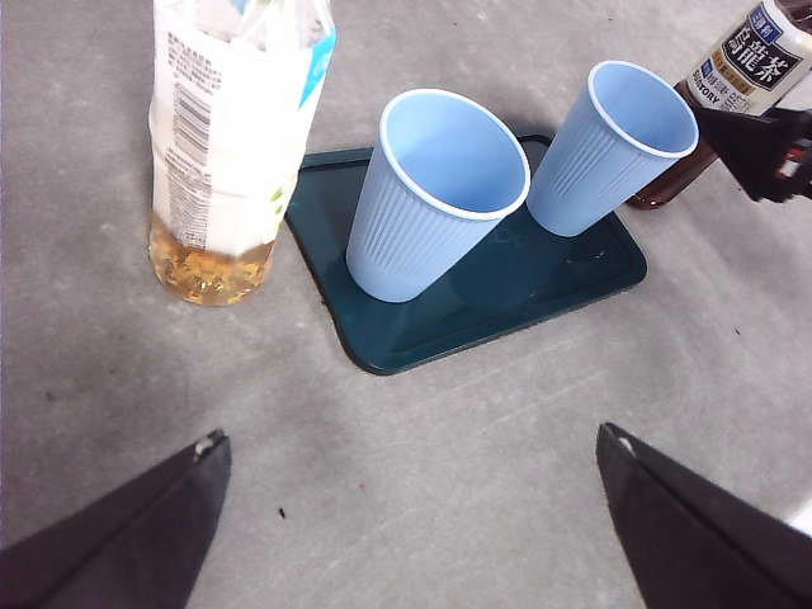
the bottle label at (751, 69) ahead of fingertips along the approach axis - 0.320 m
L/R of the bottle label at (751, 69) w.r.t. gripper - Right
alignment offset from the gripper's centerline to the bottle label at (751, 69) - 0.228 m to the right, 0.084 m up
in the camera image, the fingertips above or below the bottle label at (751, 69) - Below
